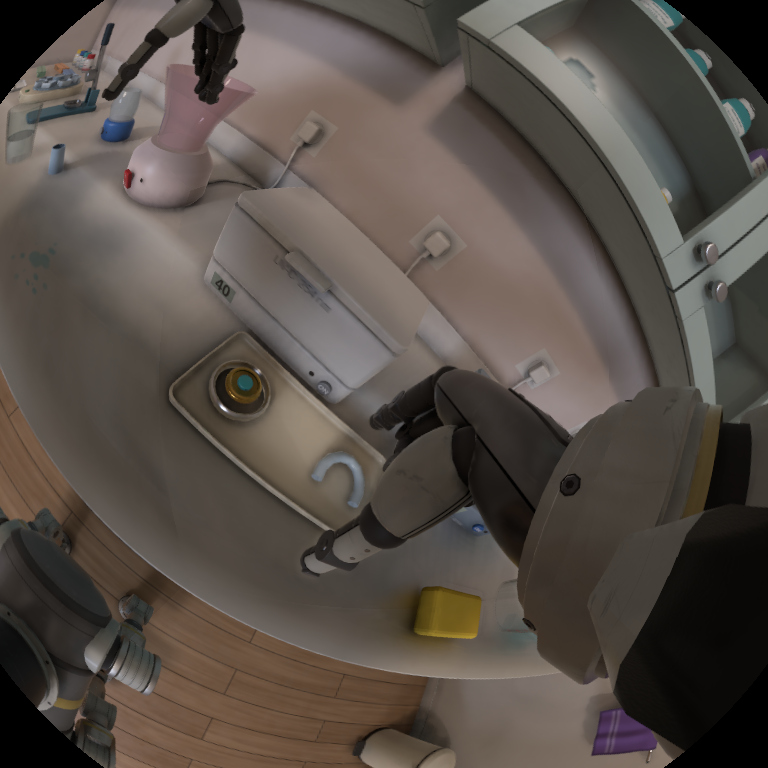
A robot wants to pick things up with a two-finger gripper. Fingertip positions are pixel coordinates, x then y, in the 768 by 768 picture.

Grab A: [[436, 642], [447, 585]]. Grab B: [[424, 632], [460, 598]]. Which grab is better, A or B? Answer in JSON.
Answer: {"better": "A", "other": "too_narrow"}

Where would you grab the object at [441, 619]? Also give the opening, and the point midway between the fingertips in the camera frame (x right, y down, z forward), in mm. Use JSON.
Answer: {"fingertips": [[438, 643], [448, 585]], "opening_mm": 85, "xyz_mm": [77, 295, 278]}

